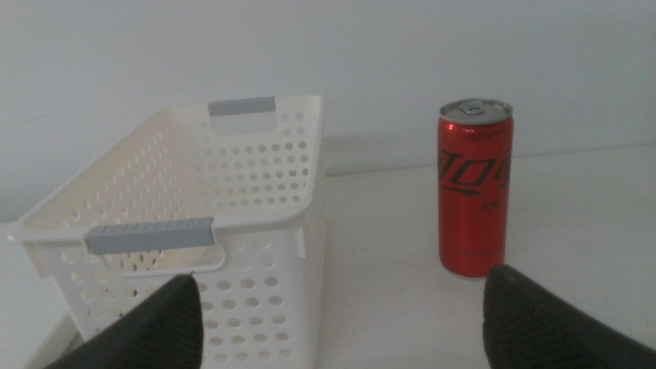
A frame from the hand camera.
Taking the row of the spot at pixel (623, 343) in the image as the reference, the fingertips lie above it.
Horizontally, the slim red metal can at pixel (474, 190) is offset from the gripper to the right.
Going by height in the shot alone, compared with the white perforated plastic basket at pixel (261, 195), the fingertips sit lower.
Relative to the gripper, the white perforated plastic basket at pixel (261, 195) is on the left.
